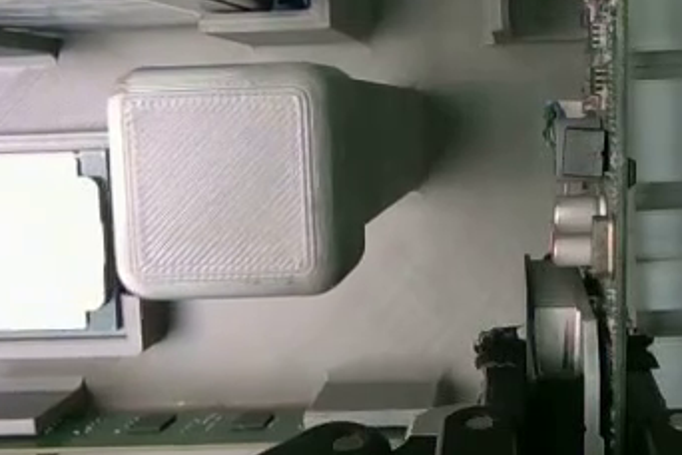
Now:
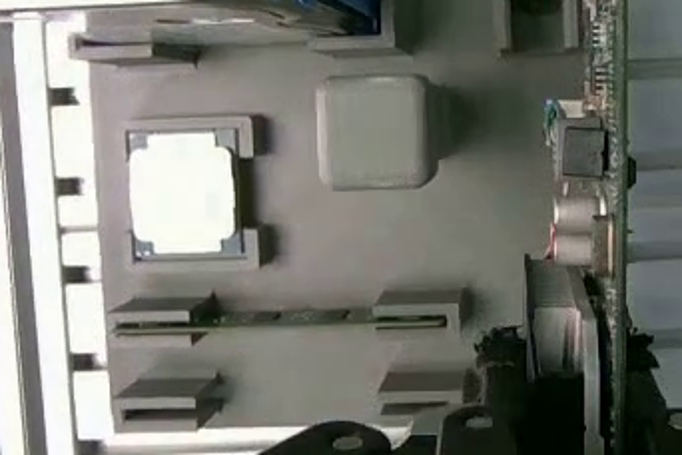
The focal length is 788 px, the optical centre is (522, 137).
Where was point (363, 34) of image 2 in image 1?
[286, 9]
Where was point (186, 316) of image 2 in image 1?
[31, 426]
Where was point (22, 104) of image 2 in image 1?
out of view
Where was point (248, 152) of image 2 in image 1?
hidden
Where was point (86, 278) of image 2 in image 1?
out of view
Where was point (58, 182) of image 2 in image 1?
out of view
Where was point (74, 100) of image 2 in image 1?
out of view
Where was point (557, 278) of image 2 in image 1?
on the gripper
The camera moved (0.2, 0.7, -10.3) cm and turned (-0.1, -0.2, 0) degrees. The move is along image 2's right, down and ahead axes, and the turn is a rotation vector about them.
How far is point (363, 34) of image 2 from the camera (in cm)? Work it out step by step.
In image 1: (286, 9)
Lens distortion: small
Corrected for the turn = (286, 9) rotated by (0.1, 0.2, 0) degrees = (289, 8)
Disparity in x = 289 - 363 = -74 px
Pixels from centre = 289 - 522 = -233 px
Depth = (focal length × move right - pixels from centre × move ahead) / disparity = (788 × 0.2 - (-233) × (-10.3)) / (-74) = (157.6 - 2399.9) / (-74) = -2242.3 / (-74) = 30.3 cm
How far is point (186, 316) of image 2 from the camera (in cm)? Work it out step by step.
In image 1: (31, 426)
Lens distortion: too large to triangulate
Estimated depth ≈ 31.8 cm
